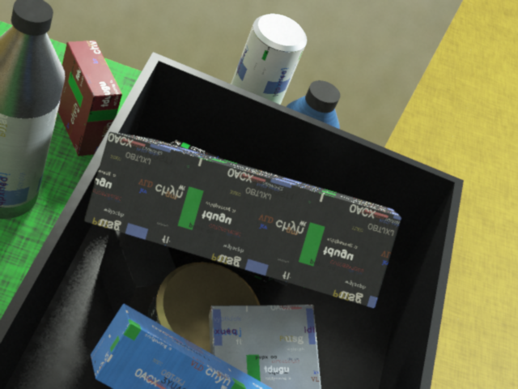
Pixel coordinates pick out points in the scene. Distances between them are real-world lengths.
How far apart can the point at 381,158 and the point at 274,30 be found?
0.161m

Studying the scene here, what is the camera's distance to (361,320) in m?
0.973

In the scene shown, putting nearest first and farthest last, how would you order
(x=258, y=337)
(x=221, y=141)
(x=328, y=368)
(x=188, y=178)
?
(x=188, y=178) → (x=258, y=337) → (x=328, y=368) → (x=221, y=141)

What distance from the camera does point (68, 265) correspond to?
904 millimetres

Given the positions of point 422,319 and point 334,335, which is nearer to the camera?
point 422,319

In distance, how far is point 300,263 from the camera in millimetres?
734

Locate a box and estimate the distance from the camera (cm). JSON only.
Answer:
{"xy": [244, 217], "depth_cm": 73.7}

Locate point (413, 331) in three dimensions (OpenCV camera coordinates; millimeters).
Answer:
(127, 112, 880)

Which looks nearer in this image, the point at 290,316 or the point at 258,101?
the point at 290,316

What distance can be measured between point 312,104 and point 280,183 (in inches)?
10.54

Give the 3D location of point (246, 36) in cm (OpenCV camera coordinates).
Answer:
(-1.7, -21.0, 143.6)

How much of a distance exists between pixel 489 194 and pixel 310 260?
155.4 centimetres

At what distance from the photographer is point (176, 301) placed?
814mm

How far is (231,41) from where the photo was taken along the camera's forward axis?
144.6 cm

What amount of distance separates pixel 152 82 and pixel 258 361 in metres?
0.306

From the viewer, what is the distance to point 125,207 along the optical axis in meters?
0.744

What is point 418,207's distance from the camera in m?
0.988

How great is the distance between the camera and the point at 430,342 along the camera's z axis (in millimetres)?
820
